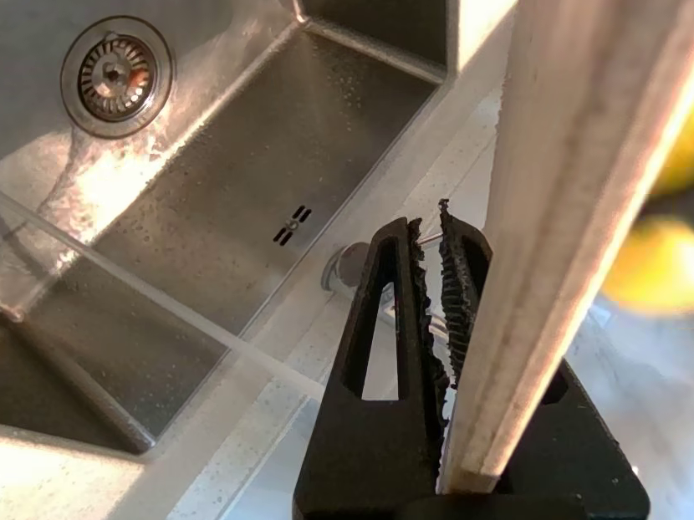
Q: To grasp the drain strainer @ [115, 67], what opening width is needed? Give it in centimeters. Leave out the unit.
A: 10.8
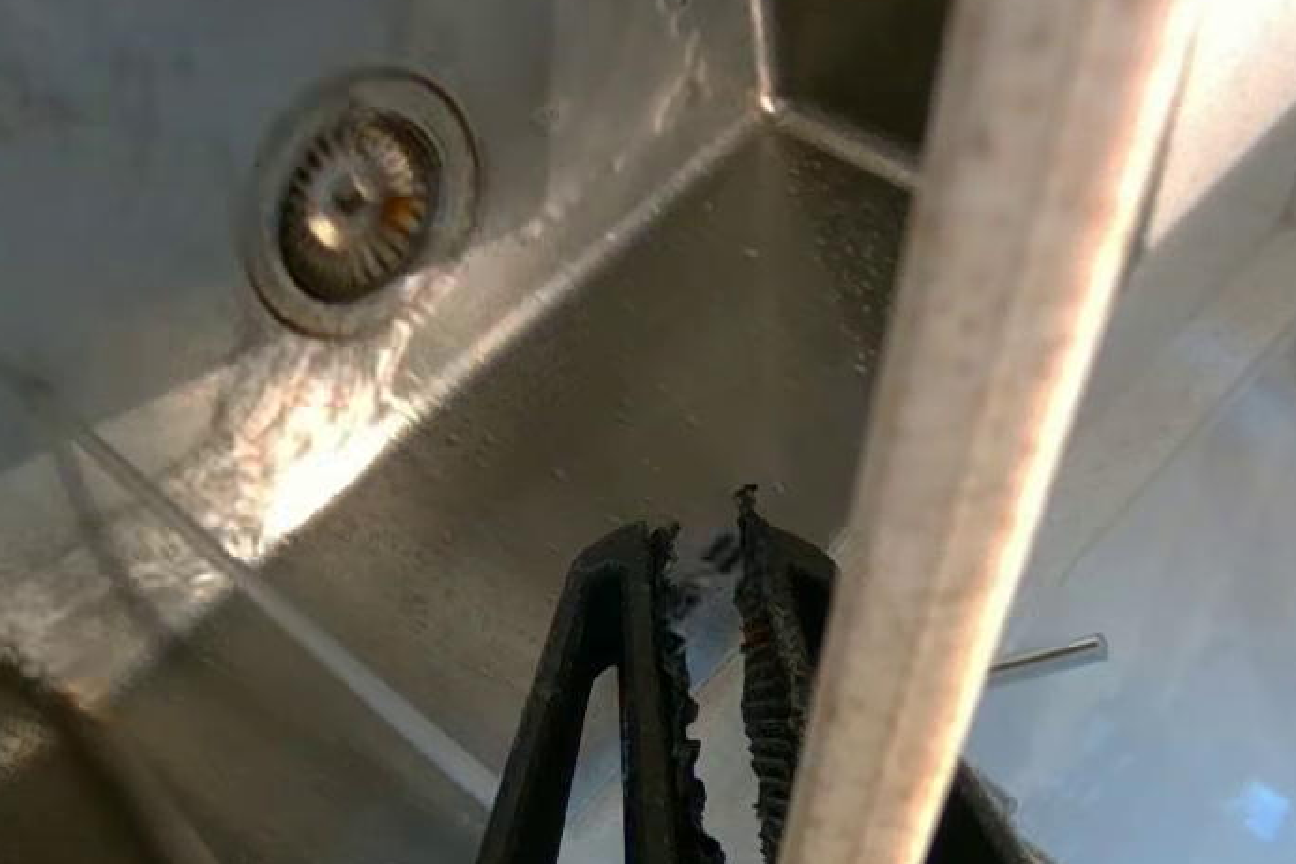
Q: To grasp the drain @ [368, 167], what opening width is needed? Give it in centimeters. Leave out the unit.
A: 11.5
